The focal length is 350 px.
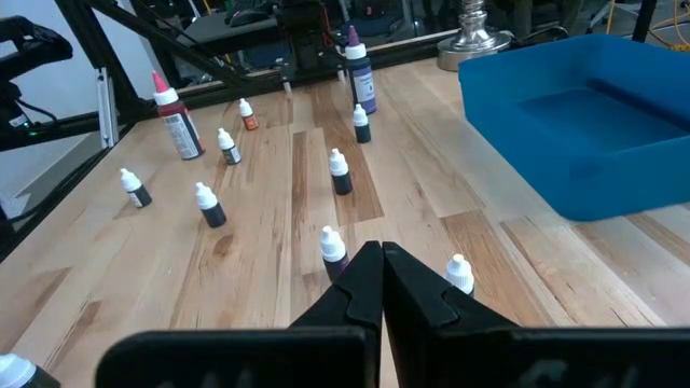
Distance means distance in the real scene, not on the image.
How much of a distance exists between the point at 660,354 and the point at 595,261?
25.3 cm

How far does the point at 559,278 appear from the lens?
0.778 feet

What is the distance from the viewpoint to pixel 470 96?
41.0cm

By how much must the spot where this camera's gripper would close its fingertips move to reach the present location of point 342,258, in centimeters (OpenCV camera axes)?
(-1.5, 2.7, 14.5)

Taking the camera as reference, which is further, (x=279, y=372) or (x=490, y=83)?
(x=490, y=83)

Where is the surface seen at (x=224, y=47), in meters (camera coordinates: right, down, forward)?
(-0.385, -0.456, 1.075)

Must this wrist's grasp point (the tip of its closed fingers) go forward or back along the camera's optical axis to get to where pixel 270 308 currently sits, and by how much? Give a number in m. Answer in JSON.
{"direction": "forward", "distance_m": 0.150}

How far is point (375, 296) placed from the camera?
0.228 ft

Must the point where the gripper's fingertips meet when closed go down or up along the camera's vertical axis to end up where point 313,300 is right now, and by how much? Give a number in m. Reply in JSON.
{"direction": "down", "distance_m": 0.059}

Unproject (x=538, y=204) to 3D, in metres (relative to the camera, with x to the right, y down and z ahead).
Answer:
(0.163, 0.008, 0.299)

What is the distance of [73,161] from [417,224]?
60.2 centimetres

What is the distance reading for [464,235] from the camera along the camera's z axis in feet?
0.94

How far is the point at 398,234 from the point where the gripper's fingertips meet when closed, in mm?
193

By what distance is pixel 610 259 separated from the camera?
24.2 centimetres

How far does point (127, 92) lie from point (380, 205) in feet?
1.98

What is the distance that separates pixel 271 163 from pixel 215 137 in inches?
6.51

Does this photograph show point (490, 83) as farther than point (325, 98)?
No

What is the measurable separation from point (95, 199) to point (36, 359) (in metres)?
0.25

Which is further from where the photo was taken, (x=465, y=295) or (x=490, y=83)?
(x=490, y=83)

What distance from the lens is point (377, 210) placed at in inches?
12.98

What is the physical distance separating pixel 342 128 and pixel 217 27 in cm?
91.9

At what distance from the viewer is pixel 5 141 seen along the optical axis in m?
0.68

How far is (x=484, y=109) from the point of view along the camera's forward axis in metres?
0.38

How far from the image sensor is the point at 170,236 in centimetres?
35.4

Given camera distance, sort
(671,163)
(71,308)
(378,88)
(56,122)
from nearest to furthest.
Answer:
(671,163), (71,308), (378,88), (56,122)

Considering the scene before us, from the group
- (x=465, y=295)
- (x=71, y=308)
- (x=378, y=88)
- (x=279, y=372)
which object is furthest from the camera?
(x=378, y=88)

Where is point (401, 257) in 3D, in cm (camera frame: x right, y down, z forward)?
(1.4, 1.6, 9.2)
